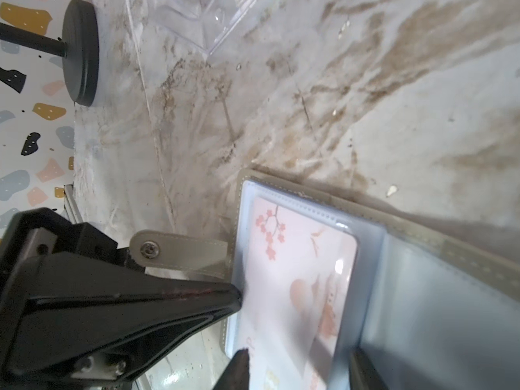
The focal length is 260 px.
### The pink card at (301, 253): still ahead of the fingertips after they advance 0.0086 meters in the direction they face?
yes

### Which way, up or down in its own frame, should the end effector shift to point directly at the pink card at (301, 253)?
up

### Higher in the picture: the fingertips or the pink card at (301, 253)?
the pink card at (301, 253)

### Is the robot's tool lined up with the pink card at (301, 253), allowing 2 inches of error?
yes

